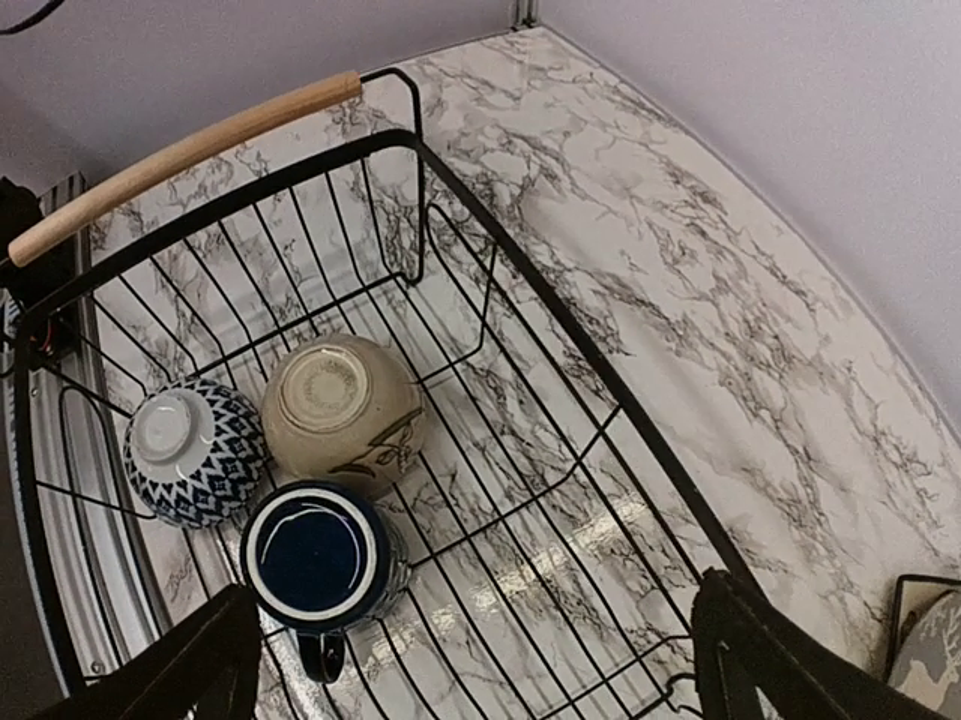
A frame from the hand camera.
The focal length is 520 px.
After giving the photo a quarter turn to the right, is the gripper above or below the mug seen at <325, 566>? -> below
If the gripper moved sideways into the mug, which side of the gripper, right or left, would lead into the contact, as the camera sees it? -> left
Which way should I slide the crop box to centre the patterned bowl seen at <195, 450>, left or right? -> left
